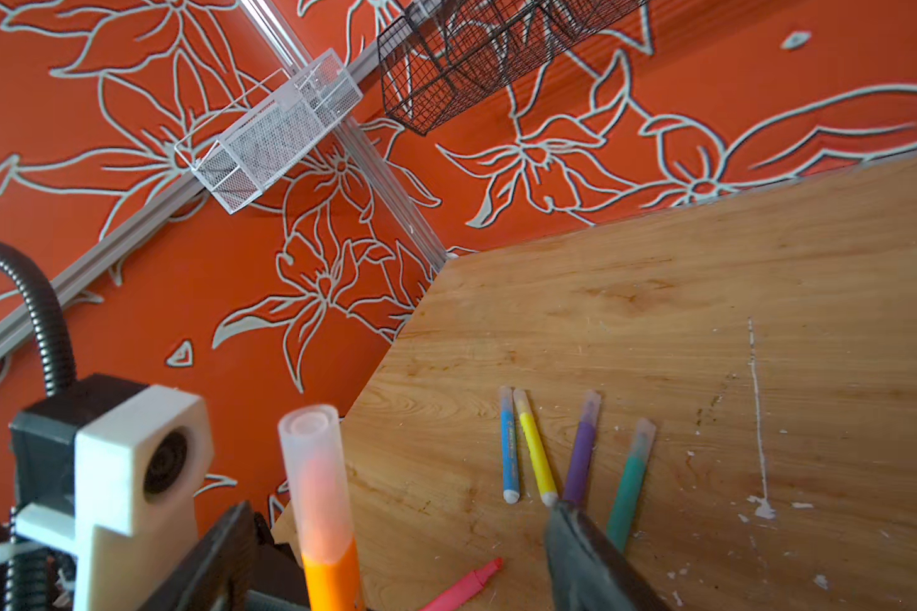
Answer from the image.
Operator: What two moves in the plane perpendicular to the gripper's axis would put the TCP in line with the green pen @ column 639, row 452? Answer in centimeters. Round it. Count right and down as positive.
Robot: [+21, +20]
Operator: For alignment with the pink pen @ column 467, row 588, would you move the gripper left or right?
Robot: right
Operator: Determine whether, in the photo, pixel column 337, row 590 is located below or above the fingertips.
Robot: below
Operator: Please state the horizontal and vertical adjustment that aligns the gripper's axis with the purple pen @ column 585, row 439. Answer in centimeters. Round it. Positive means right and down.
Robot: [+18, +22]
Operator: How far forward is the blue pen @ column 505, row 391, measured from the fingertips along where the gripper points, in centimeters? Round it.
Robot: 34
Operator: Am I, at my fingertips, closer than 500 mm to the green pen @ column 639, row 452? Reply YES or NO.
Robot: YES
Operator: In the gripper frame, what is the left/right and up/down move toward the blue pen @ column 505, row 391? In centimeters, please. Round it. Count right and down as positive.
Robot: [+13, +25]
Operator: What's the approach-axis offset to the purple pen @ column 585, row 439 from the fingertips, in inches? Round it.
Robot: 9
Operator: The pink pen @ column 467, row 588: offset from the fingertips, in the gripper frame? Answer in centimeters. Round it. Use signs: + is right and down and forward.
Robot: [+6, +31, +16]
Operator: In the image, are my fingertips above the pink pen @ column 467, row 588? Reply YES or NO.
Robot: YES
